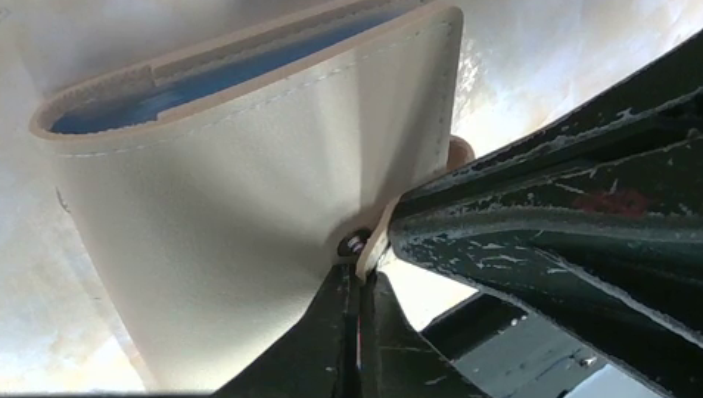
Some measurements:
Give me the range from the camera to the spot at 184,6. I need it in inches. 4.1
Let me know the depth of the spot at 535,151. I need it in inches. 4.3
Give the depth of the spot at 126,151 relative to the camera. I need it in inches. 4.0
